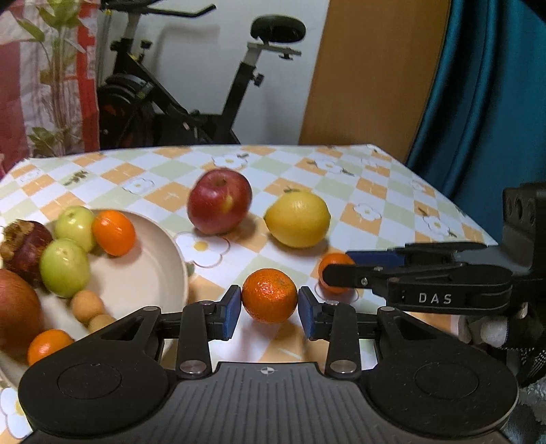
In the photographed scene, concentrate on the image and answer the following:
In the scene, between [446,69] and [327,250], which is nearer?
[327,250]

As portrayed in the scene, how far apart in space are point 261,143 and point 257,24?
0.697 m

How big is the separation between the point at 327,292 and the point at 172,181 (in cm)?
25.0

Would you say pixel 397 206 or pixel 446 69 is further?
pixel 446 69

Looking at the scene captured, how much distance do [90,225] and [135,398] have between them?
0.200 m

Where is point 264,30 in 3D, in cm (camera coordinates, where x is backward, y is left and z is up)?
(-65.6, 1.2, 66.2)

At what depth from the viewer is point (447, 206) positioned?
0.421 m

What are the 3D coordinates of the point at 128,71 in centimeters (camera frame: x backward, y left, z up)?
(-83.5, 61.1, 69.6)

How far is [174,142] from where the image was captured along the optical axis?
3.430 feet

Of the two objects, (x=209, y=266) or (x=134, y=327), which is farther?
(x=209, y=266)

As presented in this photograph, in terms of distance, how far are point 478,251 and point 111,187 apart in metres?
0.427

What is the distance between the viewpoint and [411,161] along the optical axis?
0.635 m

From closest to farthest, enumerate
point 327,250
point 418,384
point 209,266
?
point 418,384 → point 209,266 → point 327,250

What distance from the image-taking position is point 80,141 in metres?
0.792

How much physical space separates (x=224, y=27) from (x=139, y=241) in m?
1.210

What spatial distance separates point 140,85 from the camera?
2.821 ft

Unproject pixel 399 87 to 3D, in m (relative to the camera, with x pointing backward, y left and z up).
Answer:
(-0.522, -0.343, 0.370)

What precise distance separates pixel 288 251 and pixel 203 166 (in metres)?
0.209

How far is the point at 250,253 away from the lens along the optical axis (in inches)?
9.93

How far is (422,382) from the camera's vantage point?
4.7 cm

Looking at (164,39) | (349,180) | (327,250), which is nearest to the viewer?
(327,250)

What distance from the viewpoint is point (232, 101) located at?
0.899m

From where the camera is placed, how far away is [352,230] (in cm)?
30.8
